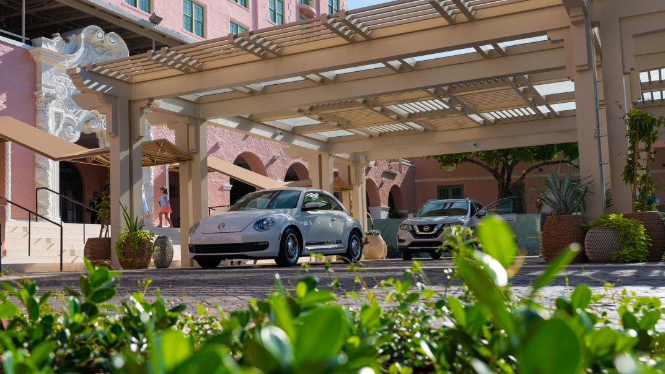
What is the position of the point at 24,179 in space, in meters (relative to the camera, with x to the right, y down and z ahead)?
(-8.70, -0.20, 19.04)

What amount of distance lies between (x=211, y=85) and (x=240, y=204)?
7.78ft

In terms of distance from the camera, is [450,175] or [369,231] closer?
[369,231]

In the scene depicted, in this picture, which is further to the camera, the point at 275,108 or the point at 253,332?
the point at 275,108

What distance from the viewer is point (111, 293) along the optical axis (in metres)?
1.88

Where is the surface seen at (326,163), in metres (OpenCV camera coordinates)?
(-0.17, -0.70, 20.37)

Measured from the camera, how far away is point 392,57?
11.3 meters

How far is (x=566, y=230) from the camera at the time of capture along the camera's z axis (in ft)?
31.2

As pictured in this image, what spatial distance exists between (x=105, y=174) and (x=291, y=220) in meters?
17.8

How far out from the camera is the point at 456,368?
1490 mm

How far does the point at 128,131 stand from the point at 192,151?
174 centimetres

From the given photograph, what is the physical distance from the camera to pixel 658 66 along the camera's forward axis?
12.7m

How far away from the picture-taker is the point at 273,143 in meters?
29.4

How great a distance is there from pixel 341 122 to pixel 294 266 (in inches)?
252

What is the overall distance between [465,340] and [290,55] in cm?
1120

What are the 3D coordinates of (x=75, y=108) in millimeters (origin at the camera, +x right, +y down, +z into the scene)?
(-7799, -2377, 20470)

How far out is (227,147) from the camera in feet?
87.8

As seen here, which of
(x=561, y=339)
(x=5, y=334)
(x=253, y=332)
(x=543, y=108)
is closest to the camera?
(x=561, y=339)

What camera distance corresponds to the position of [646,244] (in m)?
9.12

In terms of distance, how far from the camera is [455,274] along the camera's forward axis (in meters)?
1.81

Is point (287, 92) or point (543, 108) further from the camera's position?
point (543, 108)

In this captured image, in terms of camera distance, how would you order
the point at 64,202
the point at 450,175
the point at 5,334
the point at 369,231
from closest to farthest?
1. the point at 5,334
2. the point at 369,231
3. the point at 64,202
4. the point at 450,175

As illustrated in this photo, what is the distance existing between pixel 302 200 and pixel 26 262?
6.10 meters
